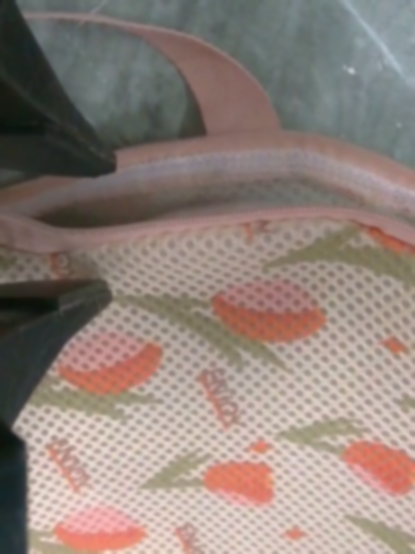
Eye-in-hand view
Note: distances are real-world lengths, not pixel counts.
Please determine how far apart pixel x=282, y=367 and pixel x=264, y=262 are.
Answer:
33 mm.
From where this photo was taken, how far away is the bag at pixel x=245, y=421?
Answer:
175 mm.
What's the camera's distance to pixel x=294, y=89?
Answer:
176 mm.
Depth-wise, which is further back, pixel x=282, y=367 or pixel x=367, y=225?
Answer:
Pixel x=282, y=367.
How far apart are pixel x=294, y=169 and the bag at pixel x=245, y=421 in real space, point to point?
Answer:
76 mm.
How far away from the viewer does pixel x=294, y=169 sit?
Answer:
148 mm.
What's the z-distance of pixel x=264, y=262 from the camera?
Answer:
150 mm.
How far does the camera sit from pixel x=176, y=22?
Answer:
167 mm.
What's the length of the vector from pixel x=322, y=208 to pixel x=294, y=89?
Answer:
53 mm.
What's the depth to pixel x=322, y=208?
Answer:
142 mm.
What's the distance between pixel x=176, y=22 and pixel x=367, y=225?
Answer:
82 mm.
